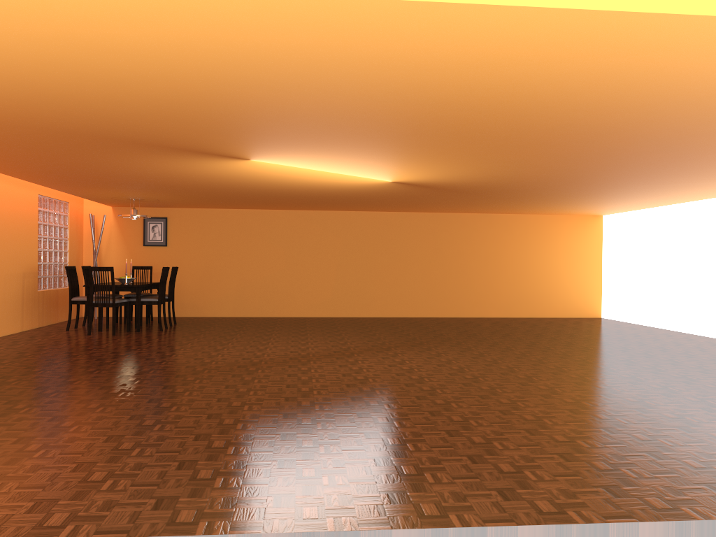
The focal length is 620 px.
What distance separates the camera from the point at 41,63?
2679 millimetres

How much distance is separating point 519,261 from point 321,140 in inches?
264

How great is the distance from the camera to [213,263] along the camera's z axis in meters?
9.81

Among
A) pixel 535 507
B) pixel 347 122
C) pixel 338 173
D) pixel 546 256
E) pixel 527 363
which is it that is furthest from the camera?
pixel 546 256

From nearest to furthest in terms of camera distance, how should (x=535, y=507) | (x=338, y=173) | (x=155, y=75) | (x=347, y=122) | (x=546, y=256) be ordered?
(x=535, y=507) < (x=155, y=75) < (x=347, y=122) < (x=338, y=173) < (x=546, y=256)

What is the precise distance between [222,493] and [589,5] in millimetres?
2149

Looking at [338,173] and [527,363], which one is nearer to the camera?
[527,363]

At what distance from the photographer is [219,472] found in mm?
2544

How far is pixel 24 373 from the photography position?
4.75 metres

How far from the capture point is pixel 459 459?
2.74 meters

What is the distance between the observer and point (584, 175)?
5803mm

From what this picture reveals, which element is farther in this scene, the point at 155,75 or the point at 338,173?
the point at 338,173

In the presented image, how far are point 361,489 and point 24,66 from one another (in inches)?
90.9

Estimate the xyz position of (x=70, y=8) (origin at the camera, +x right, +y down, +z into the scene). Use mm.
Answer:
(-973, -878, 2097)

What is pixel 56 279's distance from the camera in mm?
8604

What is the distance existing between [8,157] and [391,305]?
6.21 m

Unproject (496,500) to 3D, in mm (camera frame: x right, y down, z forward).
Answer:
(507, 850, 2266)

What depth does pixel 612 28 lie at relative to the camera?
2221mm

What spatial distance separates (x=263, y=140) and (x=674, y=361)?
4.19 m

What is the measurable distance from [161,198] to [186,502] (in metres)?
6.63

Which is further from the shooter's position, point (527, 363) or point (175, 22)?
point (527, 363)

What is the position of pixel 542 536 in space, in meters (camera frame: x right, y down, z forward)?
(0.61, 0.89, 2.06)

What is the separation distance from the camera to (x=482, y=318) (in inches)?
395
